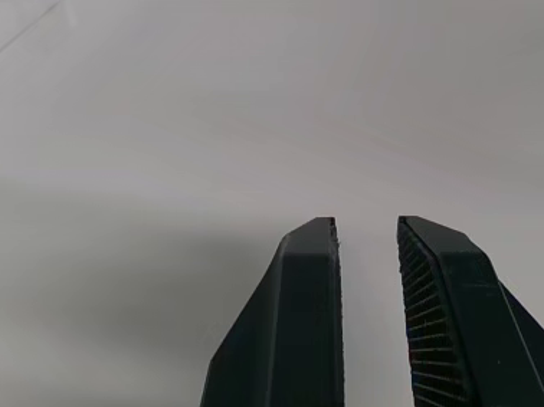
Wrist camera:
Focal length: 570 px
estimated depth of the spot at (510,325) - 0.06 meters
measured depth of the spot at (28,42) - 0.21 meters
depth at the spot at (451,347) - 0.06 meters
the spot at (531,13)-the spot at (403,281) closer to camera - The spot at (403,281)
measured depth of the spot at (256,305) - 0.07 meters
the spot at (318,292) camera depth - 0.07 meters
